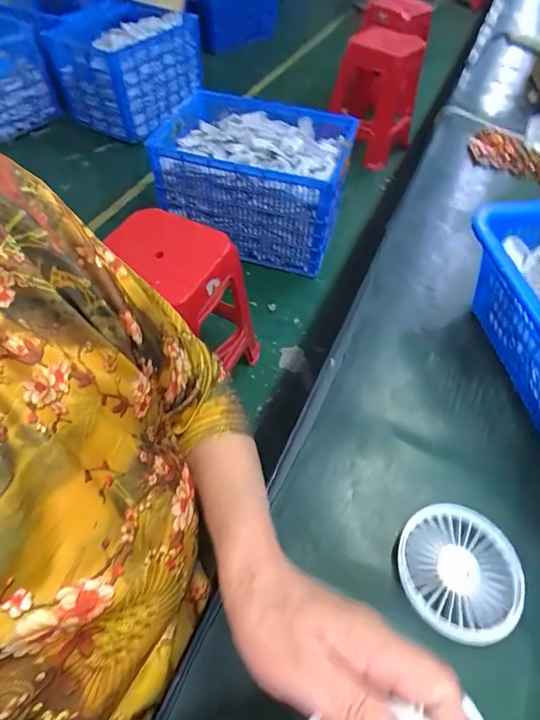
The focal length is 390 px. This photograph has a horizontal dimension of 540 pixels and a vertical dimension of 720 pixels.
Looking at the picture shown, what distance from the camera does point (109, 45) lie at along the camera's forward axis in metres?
1.542

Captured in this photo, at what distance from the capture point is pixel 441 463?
0.360 meters

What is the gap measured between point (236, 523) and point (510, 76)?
1207mm

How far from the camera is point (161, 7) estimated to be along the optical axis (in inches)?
59.60

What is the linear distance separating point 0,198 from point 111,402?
110 millimetres

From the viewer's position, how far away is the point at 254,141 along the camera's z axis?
127.9 cm

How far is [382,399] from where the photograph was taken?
412 mm

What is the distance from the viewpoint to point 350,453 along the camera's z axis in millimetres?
370

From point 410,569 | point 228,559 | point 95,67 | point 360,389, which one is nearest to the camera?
point 228,559

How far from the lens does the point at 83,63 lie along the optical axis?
1.619m

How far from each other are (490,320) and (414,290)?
0.324 ft

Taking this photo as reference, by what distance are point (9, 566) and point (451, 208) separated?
66.4 cm

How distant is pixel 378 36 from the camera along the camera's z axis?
5.719ft

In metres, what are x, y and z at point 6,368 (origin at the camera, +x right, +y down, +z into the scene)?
(-0.119, 0.004, 0.176)

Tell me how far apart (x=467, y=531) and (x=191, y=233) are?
0.780 metres

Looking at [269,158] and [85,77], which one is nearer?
[269,158]

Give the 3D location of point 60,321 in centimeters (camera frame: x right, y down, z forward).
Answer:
(-10.3, -1.9, 19.3)

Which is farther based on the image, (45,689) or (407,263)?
(407,263)

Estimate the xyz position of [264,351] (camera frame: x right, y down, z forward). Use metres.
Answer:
(-0.018, -0.028, 1.310)

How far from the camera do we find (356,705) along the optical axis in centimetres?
17.0

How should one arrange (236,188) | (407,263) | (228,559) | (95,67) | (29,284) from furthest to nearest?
(95,67)
(236,188)
(407,263)
(228,559)
(29,284)

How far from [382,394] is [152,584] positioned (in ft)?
0.927

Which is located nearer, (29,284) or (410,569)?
(29,284)
